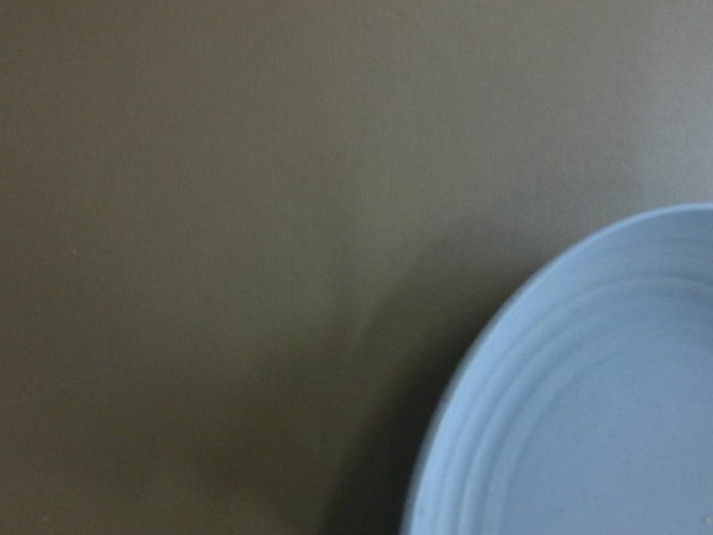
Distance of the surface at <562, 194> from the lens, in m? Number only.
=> 0.199
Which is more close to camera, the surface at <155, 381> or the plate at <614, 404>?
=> surface at <155, 381>
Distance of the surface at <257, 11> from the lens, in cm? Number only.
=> 17.3
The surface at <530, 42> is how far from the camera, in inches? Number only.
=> 7.9
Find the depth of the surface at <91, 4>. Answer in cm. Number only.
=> 16.0
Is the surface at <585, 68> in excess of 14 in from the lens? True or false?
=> False.
